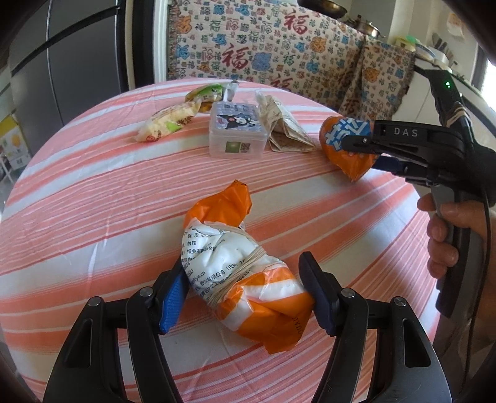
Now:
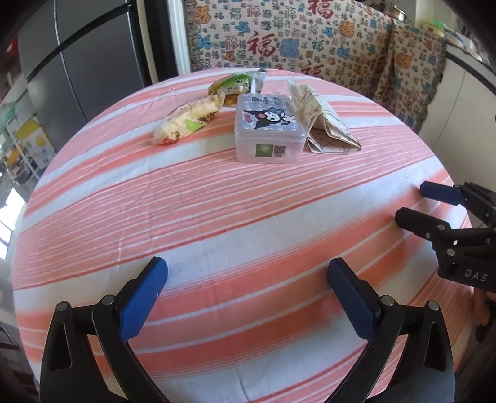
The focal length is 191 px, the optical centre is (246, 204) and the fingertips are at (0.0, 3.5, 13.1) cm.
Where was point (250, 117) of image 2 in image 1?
[222, 120]
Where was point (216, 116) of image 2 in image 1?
[192, 120]
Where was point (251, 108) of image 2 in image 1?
[223, 113]
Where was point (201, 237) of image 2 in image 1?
[180, 213]
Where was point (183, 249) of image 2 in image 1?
[165, 223]
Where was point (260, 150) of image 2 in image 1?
[230, 146]
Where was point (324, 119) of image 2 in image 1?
[284, 123]
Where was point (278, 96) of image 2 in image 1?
[247, 105]
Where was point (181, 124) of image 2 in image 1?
[162, 124]
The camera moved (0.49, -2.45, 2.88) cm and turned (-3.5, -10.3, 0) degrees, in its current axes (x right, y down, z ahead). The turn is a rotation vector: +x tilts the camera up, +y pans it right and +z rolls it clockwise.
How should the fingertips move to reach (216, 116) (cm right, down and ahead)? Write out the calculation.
Same point in image 1: (192, 120)
Lens distortion: too large to triangulate
Estimated depth ≈ 22.2 cm
Right of the camera ≈ -3.8 cm
Down from the camera ≈ -11.2 cm
From the fingertips = (right, down, depth) - fingertips = (-3.8, -11.2, 22.2) - (0.0, 3.5, 13.1) = (-3.8, -14.7, 9.1) cm
Would closing now pinch that exact spot? no
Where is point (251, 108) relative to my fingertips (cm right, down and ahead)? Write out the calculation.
Same point in image 1: (223, 113)
Lens distortion: small
Without the rotation = (223, 113) rotated by (3.5, 10.3, 0) degrees = (257, 99)
Disparity in y = 99 - 108 = -9 px, too small to triangulate
Estimated depth ≈ 16.8 cm
Right of the camera ≈ 0.5 cm
Down from the camera ≈ -9.3 cm
From the fingertips = (right, down, depth) - fingertips = (0.5, -9.3, 16.8) - (0.0, 3.5, 13.1) = (0.5, -12.8, 3.7) cm
Would closing now pinch that exact spot? no
